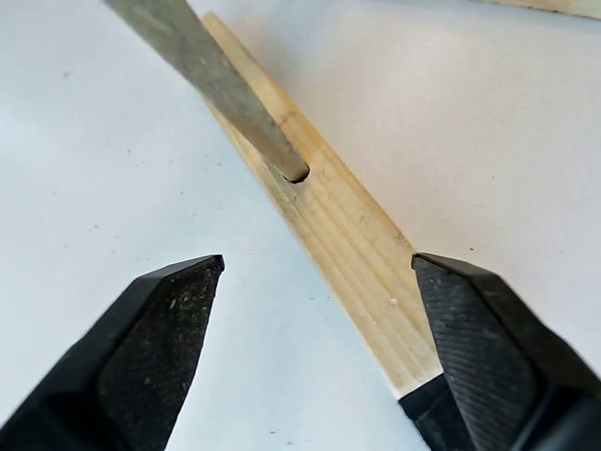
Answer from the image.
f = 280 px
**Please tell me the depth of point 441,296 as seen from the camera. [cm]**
7.9 centimetres

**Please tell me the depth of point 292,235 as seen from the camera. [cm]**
13.7 centimetres

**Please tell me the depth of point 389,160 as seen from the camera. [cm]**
13.7 centimetres

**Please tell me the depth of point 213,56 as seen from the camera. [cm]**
6.8 centimetres

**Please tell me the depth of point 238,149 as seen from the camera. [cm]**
15.4 centimetres

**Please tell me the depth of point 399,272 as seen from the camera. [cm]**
11.6 centimetres

